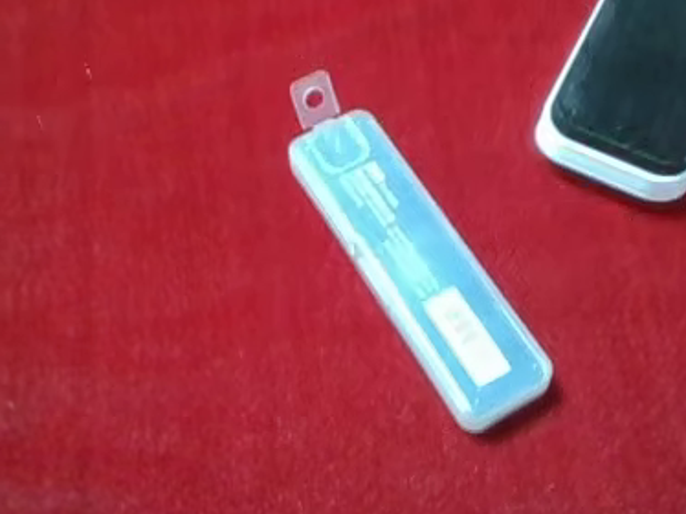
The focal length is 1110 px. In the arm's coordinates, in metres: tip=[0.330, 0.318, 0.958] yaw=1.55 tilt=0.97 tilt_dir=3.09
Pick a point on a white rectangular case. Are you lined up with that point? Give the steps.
White rectangular case: pixel (419, 274)
Spot straight below the gripper: below the image
Error right in the image ≈ 0.027 m
Error up in the image ≈ 0.133 m
Image right, in the arm's axes = (cos(yaw), sin(yaw)) = (cos(1.55), sin(1.55)) = (0.021, 1.000)
Image up, in the arm's axes = (-sin(yaw), cos(yaw)) = (-1.000, 0.021)
Move = error right * image right + error up * image up = 0.027 * (0.021, 1.000) + 0.133 * (-1.000, 0.021) = (-0.132, 0.030) m
Goal = tip + move = (0.330, 0.318) + (-0.132, 0.030) = (0.198, 0.348) m
Distance to move = sqrt((-0.132)^2 + 0.030^2) = 0.135 m
Lined up (within 0.02 m)? 0.135 >= 0.02, so no
